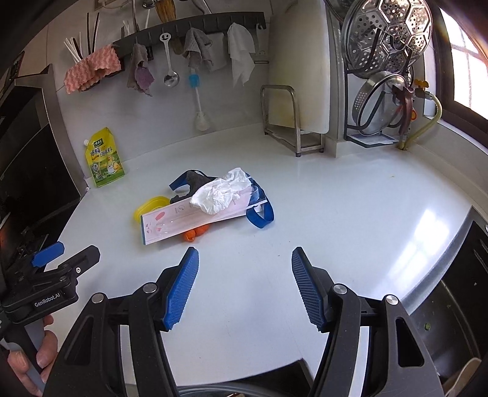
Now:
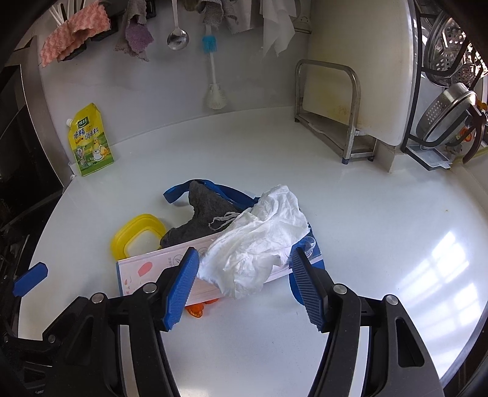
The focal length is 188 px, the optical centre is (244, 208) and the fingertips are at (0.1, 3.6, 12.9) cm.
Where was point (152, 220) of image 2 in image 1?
[163, 200]
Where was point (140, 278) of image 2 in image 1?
[156, 222]
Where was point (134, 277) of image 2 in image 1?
[153, 222]
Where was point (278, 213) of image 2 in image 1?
[234, 179]
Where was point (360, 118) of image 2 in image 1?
[302, 121]
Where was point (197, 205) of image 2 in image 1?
[191, 183]
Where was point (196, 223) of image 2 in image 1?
[191, 193]
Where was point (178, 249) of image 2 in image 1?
[181, 202]
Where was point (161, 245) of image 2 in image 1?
[170, 203]
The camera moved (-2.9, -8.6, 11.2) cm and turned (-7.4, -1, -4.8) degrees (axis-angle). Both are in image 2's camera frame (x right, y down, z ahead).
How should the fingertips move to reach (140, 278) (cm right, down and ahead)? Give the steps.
Same point in image 1: (156, 222)
Lens distortion: too large to triangulate
Depth by eye ≈ 14.0 cm
Right of the camera ≈ -9.3 cm
Down from the camera ≈ 6.3 cm
Offset = (right, down, depth) − fingertips = (-9.3, 6.3, 14.0) − (0.1, 3.6, 12.9) = (-9.4, 2.7, 1.1) cm
Is that point where the fingertips would close? no
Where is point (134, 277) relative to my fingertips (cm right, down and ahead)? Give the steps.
Same point in image 1: (153, 222)
Lens distortion: too large to triangulate
Depth by eye ≈ 14.0 cm
Right of the camera ≈ -9.9 cm
Down from the camera ≈ 6.3 cm
Offset = (right, down, depth) − fingertips = (-9.9, 6.3, 14.0) − (0.1, 3.6, 12.9) = (-10.0, 2.7, 1.1) cm
Is that point where the fingertips would close? no
